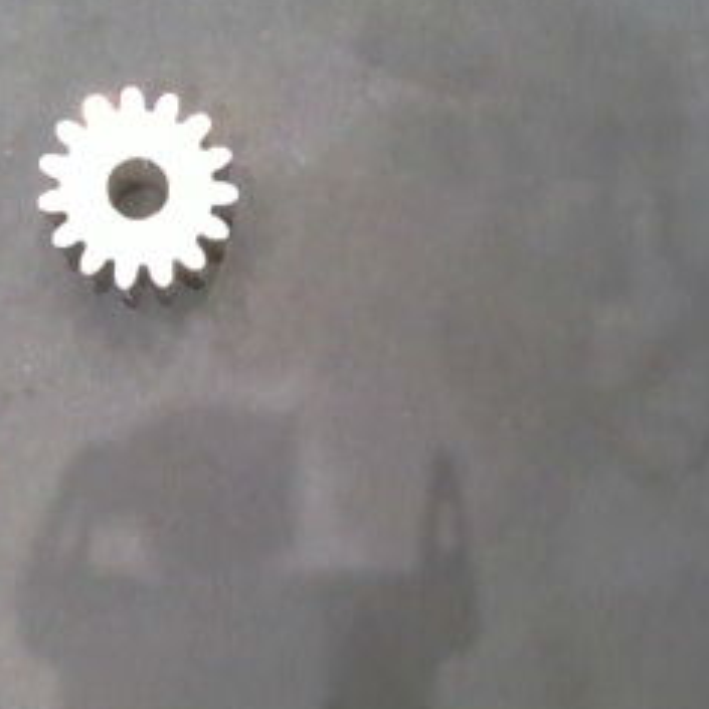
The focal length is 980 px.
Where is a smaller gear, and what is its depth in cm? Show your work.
Location: (140, 200)
Endpoints: (95, 276), (176, 114)
Size in pixels = √((176 - 95)² + (276 - 114)²) = 181 px
Physical size ≈ 4.5 cm
Depth = focal length × physical size / size in pixels = 980 × 4.5 / 181 = 24.4 cm
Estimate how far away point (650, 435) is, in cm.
28.7
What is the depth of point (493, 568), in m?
0.287
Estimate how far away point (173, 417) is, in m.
0.278
